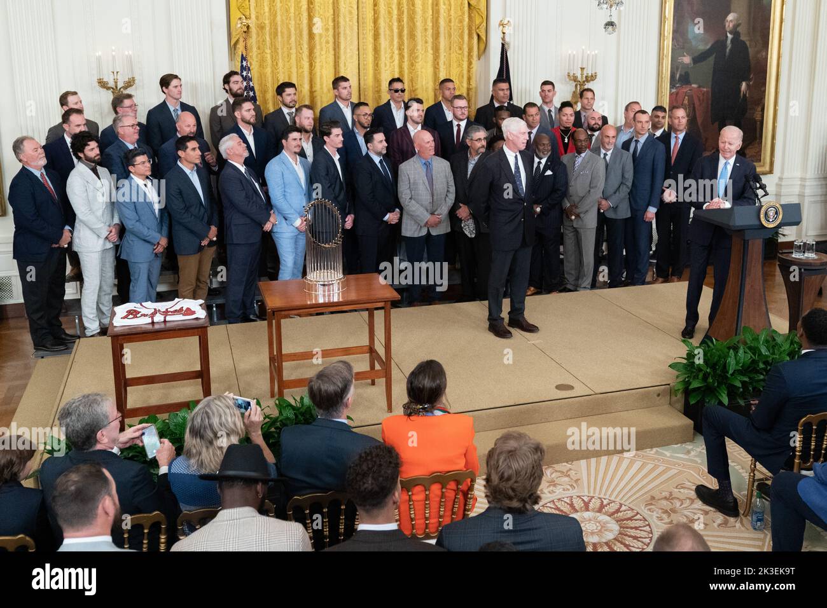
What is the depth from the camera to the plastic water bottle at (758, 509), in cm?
479.7
